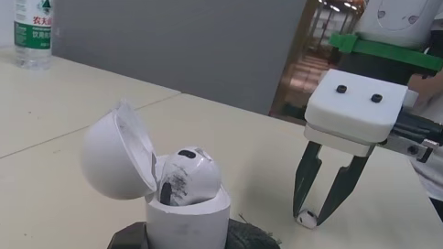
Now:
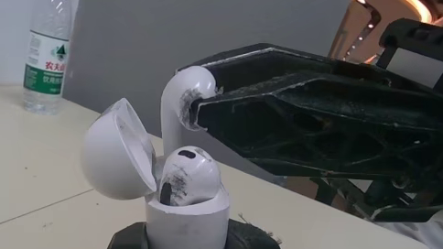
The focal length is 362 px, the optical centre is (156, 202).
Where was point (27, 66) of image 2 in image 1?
[16, 23]
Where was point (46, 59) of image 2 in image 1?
[33, 14]
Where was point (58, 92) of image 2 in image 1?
[48, 46]
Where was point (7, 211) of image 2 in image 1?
[19, 146]
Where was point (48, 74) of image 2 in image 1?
[37, 29]
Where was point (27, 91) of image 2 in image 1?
[19, 48]
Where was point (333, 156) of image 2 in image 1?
moved
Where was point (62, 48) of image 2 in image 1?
[47, 1]
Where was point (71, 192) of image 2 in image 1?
[73, 129]
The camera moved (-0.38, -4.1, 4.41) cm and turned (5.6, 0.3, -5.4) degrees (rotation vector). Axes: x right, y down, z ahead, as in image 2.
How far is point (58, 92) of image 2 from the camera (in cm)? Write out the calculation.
In image 1: (48, 46)
Lens distortion: small
Corrected for the turn = (48, 46) rotated by (-5.6, -0.3, 5.4) degrees = (63, 77)
Disparity in y = 77 - 92 = -15 px
Pixels from centre = 77 - 202 = -125 px
Depth = (focal length · move down - pixels from centre · move ahead) / disparity = (362 · (-4.1) - (-125) · 4.41) / (-15) = (-1484.2 - (-551.25)) / (-15) = -932.95 / (-15) = 62.2 cm
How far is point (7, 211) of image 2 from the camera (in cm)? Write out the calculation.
In image 1: (19, 146)
Lens distortion: small
Corrected for the turn = (19, 146) rotated by (-5.6, -0.3, 5.4) degrees = (23, 169)
Disparity in y = 169 - 211 = -42 px
Pixels from centre = 169 - 202 = -33 px
Depth = (focal length · move down - pixels from centre · move ahead) / disparity = (362 · (-4.1) - (-33) · 4.41) / (-42) = (-1484.2 - (-145.53)) / (-42) = -1338.67 / (-42) = 31.9 cm
